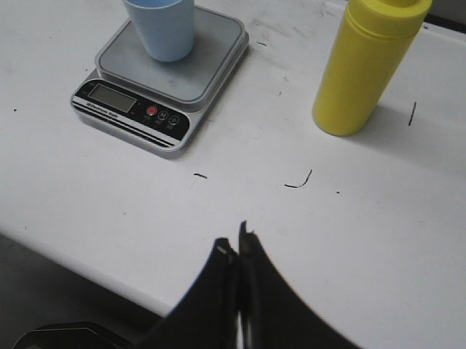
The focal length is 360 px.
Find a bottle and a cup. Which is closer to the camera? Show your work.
Bottle: pixel (377, 30), depth ≈ 27.7 cm
Cup: pixel (162, 22), depth ≈ 35.1 cm
Compare the depths: 27.7 < 35.1
Closer to the camera: bottle
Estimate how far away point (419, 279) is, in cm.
34.0
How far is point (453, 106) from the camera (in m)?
0.44
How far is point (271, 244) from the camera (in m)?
0.36
